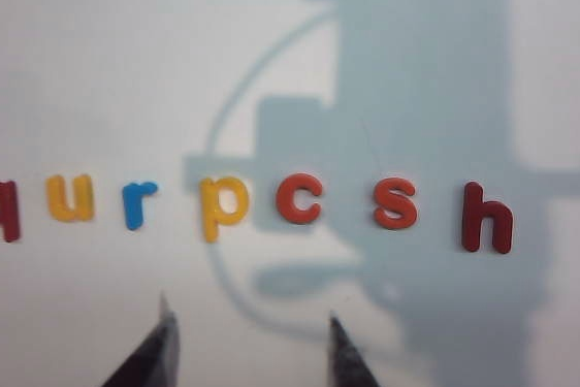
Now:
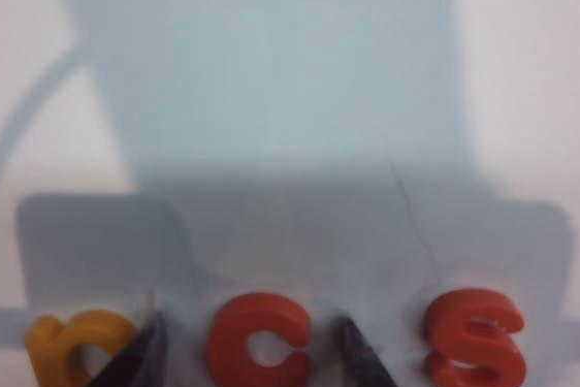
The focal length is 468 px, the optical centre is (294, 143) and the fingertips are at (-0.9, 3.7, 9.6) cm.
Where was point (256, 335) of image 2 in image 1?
[298, 191]
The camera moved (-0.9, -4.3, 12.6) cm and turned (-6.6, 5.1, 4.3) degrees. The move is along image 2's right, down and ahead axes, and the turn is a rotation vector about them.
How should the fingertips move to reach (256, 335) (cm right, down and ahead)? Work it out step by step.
Match in image 1: (298, 191)
Lens distortion: small
Corrected for the turn = (298, 191) rotated by (6.6, -5.1, -4.3) degrees = (258, 138)
Parallax in y = 138 − 335 = -197 px
Pixels from centre = 138 − 143 = -5 px
Depth = (focal length × move down − pixels from centre × move ahead) ÷ parallax = (468 × (-4.3) − (-5) × 12.6) ÷ (-197) = (-2012.4 − (-63)) ÷ (-197) = -1949.4 ÷ (-197) = 9.9 cm
Right of the camera = (x − centre x) × depth ÷ focal length = (256 − 294) × 9.9 ÷ 468 = -0.8 cm
Down from the camera = (y − centre y) × depth ÷ focal length = (335 − 143) × 9.9 ÷ 468 = 4.1 cm
Offset = (right, down, depth) − fingertips = (-0.8, 4.1, 9.9) − (-0.9, 3.7, 9.6) = (0.1, 0.4, 0.3) cm
Would the fingertips close on that exact spot? yes
